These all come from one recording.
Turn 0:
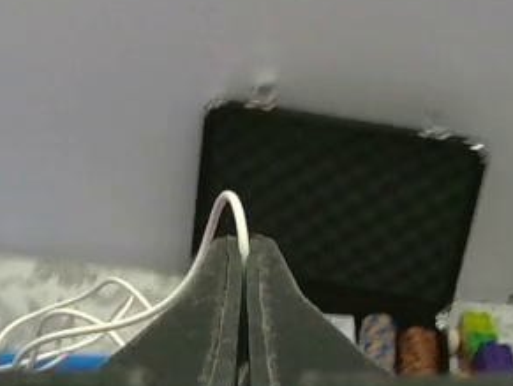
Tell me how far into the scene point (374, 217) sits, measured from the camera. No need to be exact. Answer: 761 millimeters.
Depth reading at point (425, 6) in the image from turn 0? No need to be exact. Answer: 683 millimeters.
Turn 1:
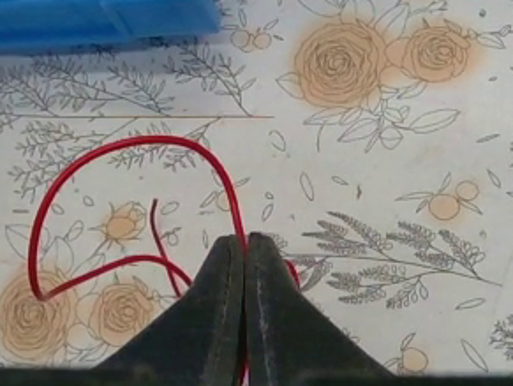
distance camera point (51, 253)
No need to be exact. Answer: 309 millimeters.
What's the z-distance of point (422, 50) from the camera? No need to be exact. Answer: 292 millimeters.
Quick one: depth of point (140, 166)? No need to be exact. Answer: 310 millimeters.
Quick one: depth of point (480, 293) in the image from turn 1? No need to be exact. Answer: 260 millimeters.
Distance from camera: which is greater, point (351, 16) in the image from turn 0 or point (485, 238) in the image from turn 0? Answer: Point (485, 238) in the image from turn 0.
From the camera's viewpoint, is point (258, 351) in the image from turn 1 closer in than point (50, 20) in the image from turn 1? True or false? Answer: True.
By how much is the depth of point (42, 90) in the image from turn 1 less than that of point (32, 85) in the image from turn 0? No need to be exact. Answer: 411 millimeters.
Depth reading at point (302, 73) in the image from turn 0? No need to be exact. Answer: 730 millimeters.
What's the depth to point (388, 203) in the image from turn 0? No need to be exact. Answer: 752 millimeters.
